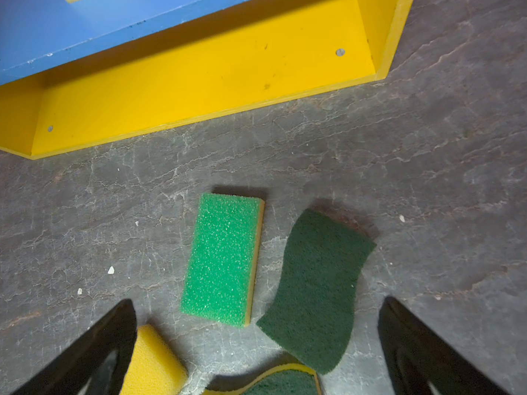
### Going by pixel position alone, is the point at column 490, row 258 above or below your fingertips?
above

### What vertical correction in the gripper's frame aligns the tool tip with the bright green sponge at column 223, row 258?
down 3.8 inches

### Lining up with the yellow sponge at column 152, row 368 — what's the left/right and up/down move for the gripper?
left 3.6 inches; down 6.7 inches

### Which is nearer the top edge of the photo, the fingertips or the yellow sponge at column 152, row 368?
the fingertips

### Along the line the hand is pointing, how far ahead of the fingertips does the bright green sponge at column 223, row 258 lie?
approx. 4.9 inches

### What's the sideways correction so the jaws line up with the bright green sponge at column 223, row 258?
left 1.1 inches

